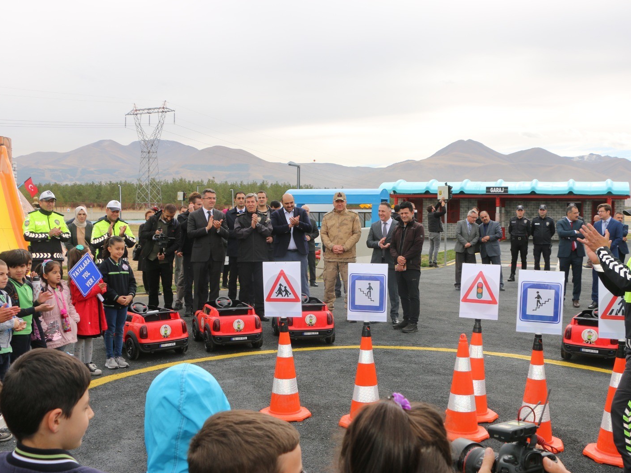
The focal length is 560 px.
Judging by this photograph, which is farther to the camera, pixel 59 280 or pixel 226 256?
pixel 226 256

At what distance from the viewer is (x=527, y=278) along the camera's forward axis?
239 inches

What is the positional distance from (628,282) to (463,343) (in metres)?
1.65

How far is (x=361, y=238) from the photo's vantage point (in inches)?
801

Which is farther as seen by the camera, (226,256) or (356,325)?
(226,256)

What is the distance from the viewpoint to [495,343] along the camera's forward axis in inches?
362

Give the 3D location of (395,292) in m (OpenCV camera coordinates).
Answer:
(1.58, 1.10, 11.00)

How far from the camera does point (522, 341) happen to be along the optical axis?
9315 millimetres

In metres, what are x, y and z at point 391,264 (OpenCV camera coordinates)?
(1.52, 0.56, 11.21)

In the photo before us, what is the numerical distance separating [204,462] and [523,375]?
21.6 feet

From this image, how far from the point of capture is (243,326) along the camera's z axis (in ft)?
27.6

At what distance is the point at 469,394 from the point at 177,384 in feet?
12.5

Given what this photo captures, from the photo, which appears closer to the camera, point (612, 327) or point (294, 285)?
point (612, 327)

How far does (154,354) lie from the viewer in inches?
333

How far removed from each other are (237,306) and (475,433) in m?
4.46

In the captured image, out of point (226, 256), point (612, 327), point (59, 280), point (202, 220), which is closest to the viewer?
point (612, 327)

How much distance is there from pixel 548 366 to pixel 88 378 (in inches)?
276

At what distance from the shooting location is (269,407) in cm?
613

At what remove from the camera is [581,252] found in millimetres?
12459

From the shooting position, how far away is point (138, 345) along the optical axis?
7.94 meters

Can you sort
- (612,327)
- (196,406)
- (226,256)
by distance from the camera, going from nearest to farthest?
(196,406)
(612,327)
(226,256)

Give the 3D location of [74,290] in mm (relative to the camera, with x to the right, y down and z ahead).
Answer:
(-3136, 709, 7368)

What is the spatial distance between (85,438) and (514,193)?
119 ft
